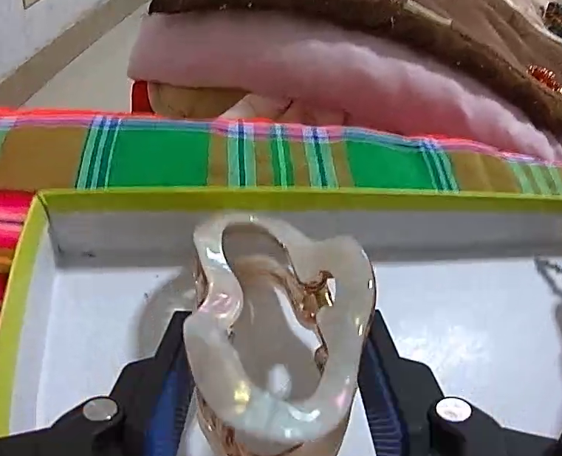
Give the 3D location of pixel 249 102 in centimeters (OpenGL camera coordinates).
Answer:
(-2.4, 9.8, -34.8)

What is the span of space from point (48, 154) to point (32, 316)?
0.284 ft

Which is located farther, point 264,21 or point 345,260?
point 264,21

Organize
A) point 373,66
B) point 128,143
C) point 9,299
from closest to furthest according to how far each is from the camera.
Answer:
1. point 9,299
2. point 128,143
3. point 373,66

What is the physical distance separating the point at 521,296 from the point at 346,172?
0.099 m

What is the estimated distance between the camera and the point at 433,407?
0.263 ft

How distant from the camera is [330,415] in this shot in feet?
0.315

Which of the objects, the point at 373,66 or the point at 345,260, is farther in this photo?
the point at 373,66

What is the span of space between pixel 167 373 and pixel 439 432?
0.188ft

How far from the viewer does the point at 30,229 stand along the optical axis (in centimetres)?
13.0

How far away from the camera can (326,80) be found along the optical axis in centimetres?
31.8

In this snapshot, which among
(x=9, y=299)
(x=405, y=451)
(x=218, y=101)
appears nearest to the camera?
(x=405, y=451)

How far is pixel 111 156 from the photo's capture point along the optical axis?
189 millimetres

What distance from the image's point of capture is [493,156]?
9.28 inches

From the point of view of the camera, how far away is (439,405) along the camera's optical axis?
8.0 centimetres

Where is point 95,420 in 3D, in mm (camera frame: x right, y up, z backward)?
(-35, -37, -75)

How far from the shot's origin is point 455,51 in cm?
31.4

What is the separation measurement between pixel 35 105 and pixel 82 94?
11.6cm

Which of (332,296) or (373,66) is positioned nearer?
(332,296)

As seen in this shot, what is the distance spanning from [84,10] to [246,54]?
3.055ft

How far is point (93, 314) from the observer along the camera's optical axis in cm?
14.9

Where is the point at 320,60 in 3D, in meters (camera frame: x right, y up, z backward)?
(0.029, 0.121, -0.313)

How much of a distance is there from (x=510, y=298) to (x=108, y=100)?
983mm
